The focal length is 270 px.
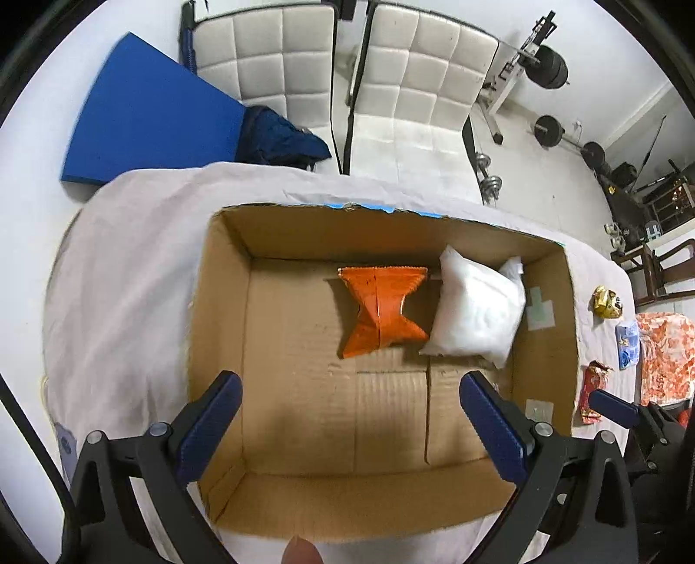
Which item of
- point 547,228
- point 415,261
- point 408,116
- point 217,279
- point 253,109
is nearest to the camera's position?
point 217,279

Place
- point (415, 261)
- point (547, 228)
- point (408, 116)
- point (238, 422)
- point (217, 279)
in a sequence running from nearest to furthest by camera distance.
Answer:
point (217, 279) → point (238, 422) → point (415, 261) → point (547, 228) → point (408, 116)

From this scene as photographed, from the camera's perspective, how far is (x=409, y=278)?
0.255m

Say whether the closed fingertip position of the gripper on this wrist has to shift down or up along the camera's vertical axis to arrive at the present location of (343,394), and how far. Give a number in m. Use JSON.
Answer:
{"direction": "down", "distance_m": 0.068}

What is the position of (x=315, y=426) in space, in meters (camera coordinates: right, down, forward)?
(-0.035, 0.137, 0.252)

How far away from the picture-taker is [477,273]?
230mm

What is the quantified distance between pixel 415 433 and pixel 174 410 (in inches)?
10.66

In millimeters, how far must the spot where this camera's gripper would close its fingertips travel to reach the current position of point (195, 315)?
114

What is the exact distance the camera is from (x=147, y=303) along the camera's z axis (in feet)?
0.797

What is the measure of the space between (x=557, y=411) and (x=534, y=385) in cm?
5.0

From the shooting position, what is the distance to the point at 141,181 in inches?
10.27

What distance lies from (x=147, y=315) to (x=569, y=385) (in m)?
0.465

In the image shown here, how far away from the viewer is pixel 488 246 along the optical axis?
23.2cm

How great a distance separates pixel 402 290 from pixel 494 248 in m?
0.106

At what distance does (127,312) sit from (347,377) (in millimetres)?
272

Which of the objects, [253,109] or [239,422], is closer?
[239,422]

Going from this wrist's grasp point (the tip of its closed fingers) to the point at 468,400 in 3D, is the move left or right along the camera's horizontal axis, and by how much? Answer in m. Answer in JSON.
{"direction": "right", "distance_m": 0.052}

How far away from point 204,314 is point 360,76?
825 mm

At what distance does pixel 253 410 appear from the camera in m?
0.249

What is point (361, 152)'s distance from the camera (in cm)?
71.0

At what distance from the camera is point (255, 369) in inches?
10.16

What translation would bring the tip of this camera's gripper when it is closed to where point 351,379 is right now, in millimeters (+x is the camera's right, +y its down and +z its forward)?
(2, 54, 137)

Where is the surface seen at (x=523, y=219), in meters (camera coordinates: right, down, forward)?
(0.274, -0.119, 0.343)

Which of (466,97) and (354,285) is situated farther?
(466,97)

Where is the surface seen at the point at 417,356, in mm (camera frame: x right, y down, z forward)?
(75, 68, 283)

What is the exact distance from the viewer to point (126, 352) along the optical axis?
22.6 cm

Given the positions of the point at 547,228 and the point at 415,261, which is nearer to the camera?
the point at 415,261
